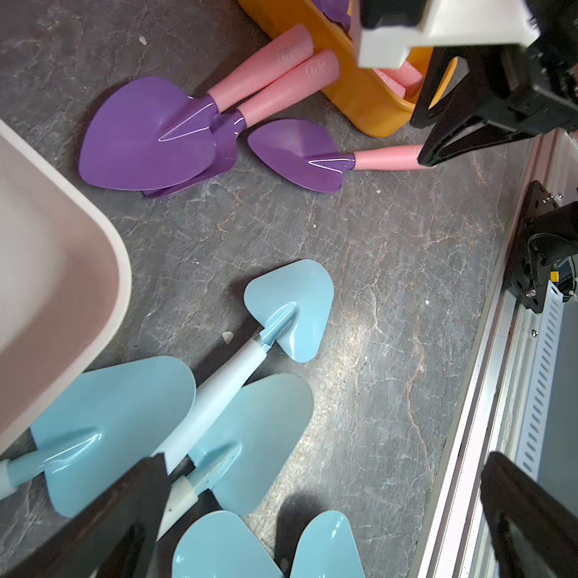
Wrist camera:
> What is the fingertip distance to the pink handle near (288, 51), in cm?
~29.9cm
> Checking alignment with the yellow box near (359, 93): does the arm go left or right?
Right
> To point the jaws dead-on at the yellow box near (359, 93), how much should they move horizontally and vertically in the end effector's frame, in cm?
3.7cm right and 10.3cm up
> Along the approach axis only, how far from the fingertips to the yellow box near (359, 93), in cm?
~30.1cm
